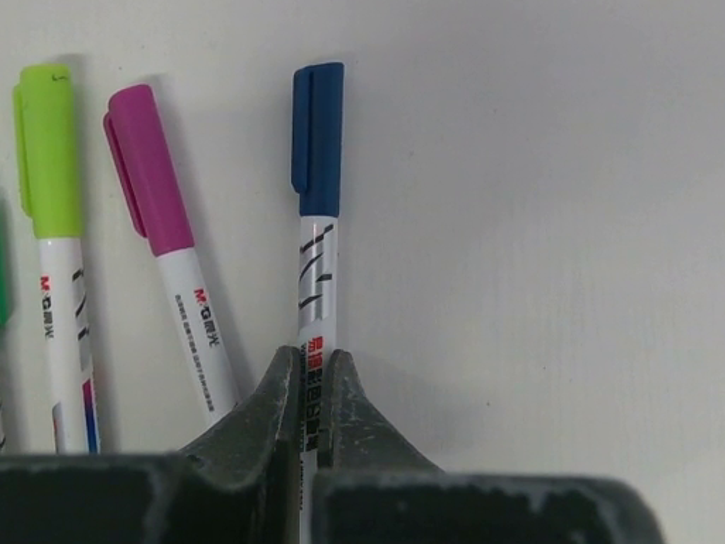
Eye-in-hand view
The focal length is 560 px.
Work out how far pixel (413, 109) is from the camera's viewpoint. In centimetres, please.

Somewhere near 15.9 centimetres.

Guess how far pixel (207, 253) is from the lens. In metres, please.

0.146 metres or so.

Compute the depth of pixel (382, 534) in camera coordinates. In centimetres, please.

About 3.1 centimetres from the camera.

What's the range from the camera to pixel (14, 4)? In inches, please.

Maybe 5.4 inches.

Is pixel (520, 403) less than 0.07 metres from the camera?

Nope.

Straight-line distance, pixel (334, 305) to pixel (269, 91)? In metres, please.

0.061 metres

